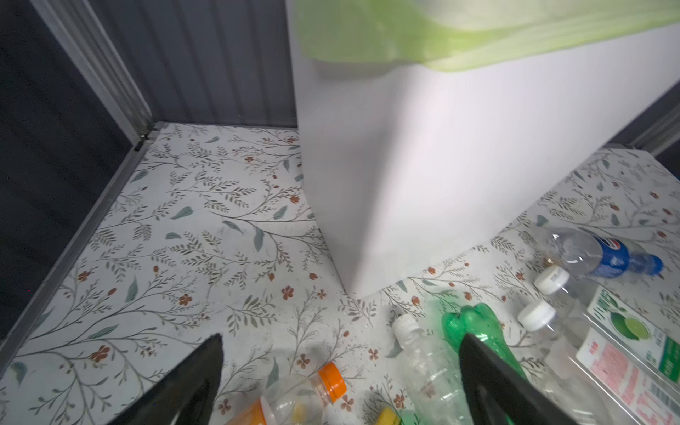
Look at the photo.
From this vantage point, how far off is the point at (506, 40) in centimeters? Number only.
8.5
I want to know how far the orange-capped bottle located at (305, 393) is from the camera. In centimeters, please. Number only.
22.1
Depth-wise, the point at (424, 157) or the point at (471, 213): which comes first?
point at (424, 157)
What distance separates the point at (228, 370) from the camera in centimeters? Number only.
26.6
